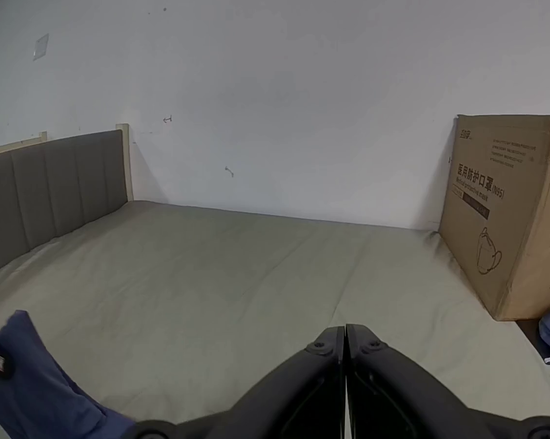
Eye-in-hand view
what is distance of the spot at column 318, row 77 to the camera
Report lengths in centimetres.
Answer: 97.6 cm or so.
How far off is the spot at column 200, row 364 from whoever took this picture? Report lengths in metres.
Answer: I'd say 0.455 m.
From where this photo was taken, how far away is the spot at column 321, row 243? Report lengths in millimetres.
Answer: Around 930 mm.
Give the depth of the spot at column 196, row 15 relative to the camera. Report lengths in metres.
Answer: Looks like 1.017 m.
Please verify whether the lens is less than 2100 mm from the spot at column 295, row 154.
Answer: yes
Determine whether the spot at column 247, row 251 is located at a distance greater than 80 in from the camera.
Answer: no
